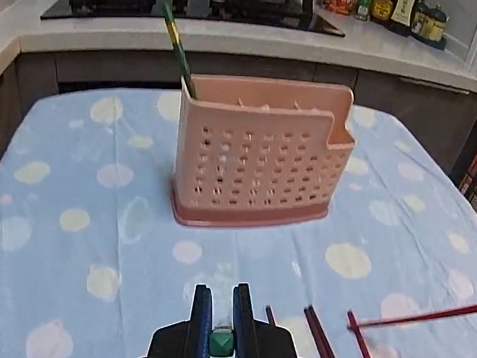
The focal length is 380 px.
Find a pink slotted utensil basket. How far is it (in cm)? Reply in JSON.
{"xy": [263, 153], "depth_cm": 35.6}
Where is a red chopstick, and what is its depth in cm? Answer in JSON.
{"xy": [352, 323], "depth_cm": 33.4}
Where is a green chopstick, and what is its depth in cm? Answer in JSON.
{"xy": [177, 44], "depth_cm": 33.4}
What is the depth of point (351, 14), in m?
1.162
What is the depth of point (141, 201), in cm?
42.1
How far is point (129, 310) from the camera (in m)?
0.315
